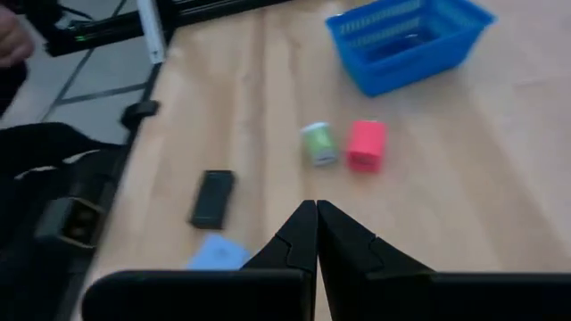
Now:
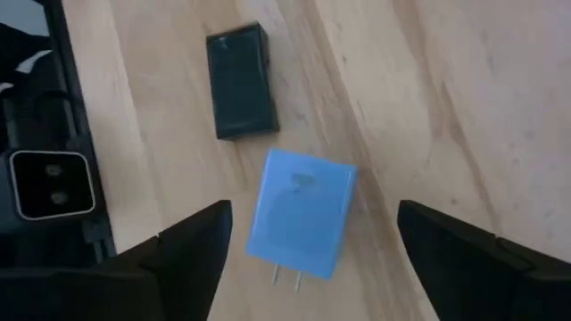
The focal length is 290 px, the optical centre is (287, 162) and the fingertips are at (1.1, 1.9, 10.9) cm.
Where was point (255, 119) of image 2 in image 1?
[213, 217]
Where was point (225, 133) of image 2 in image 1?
[194, 220]
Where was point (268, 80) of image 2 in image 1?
[228, 199]
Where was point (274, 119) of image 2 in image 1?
[221, 220]
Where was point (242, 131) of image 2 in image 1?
[203, 222]
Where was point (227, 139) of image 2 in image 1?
[193, 225]
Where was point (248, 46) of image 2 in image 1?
[224, 180]
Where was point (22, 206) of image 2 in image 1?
[60, 227]
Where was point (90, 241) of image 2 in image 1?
[73, 271]
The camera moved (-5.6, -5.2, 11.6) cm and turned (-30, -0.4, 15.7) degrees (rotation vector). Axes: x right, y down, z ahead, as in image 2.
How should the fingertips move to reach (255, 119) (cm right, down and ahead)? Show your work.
Match in image 1: (213, 217)
Lens distortion: small
Without the rotation = (213, 217) rotated by (30, 0.4, -15.7) degrees = (210, 82)
Shift in x = 210 − 255 = -45 px
Pixels from centre = 210 − 287 = -77 px
Depth = (focal length × move right − pixels from centre × move ahead) ÷ shift = (290 × (-5.6) − (-77) × 11.6) ÷ (-45) = (-1624 − (-893.2)) ÷ (-45) = -730.8 ÷ (-45) = 16.2 cm
Right of the camera = (x − centre x) × depth ÷ focal length = (255 − 287) × 16.2 ÷ 290 = -1.8 cm
Down from the camera = (y − centre y) × depth ÷ focal length = (119 − 162) × 16.2 ÷ 290 = -2.4 cm
Offset = (right, down, depth) − fingertips = (-1.8, -2.4, 16.2) − (1.1, 1.9, 10.9) = (-2.9, -4.3, 5.3) cm
Between the fingers? no
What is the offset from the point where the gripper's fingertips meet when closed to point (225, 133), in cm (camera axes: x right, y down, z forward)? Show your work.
Match in image 1: (194, 220)
Lens distortion: small
Without the rotation = (194, 220) rotated by (30, 0.4, -15.7) degrees = (193, 90)
Shift in y = 90 − 133 = -43 px
Pixels from centre = 90 − 162 = -72 px
Depth = (focal length × move down − pixels from centre × move ahead) ÷ shift = (290 × (-5.2) − (-72) × 11.6) ÷ (-43) = (-1508 − (-835.2)) ÷ (-43) = -672.8 ÷ (-43) = 15.6 cm
Right of the camera = (x − centre x) × depth ÷ focal length = (225 − 287) × 15.6 ÷ 290 = -3.3 cm
Down from the camera = (y − centre y) × depth ÷ focal length = (133 − 162) × 15.6 ÷ 290 = -1.6 cm
Offset = (right, down, depth) − fingertips = (-3.3, -1.6, 15.6) − (1.1, 1.9, 10.9) = (-4.4, -3.5, 4.7) cm
Between the fingers? no
